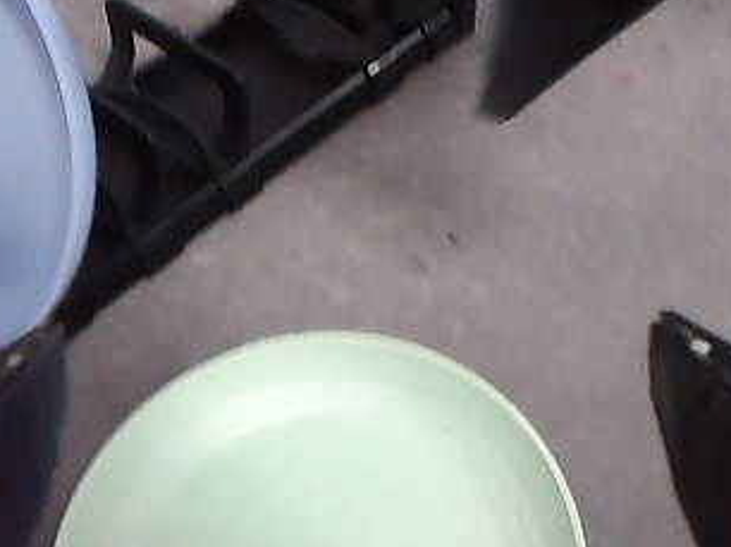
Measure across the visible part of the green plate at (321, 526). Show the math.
Real size ≈ 19.9 cm
Edge pixels: (63, 519), (579, 519)
Size in pixels = 579 - 63 = 516 px
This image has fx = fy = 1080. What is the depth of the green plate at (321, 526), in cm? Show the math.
Distance from the camera = focal length × real size / size in pixels = 1080 × 19.9 / 516 = 41.7 cm
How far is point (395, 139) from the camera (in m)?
0.597
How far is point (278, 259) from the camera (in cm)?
54.2
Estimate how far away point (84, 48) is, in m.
0.666
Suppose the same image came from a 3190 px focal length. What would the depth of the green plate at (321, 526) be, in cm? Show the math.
Distance from the camera = focal length × real size / size in pixels = 3190 × 19.9 / 516 = 123.0 cm
